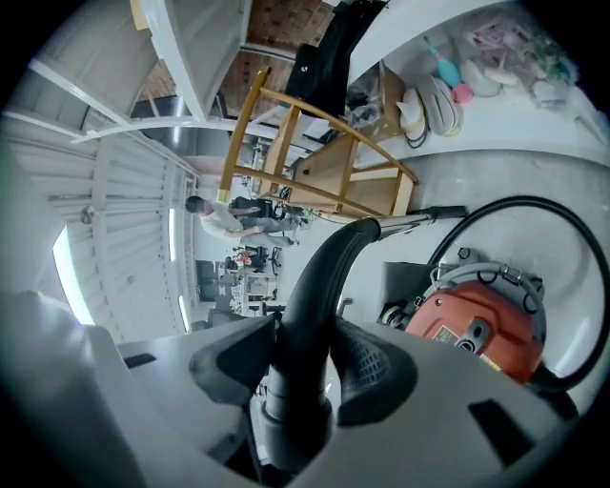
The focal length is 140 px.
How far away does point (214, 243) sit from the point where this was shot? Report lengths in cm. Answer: 427.5
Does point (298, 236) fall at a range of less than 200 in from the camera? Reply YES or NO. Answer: YES
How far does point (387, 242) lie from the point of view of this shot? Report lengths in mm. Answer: 750
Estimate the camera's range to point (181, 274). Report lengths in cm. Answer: 334.6
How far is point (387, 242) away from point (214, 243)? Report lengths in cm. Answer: 490.4
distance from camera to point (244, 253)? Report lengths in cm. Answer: 282.1
